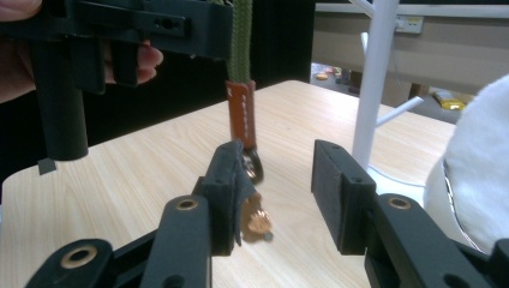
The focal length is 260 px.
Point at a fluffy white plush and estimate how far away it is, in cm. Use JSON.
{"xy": [475, 156], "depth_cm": 17.9}
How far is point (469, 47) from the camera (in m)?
1.237
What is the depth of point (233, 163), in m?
0.084
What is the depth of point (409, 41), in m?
1.417
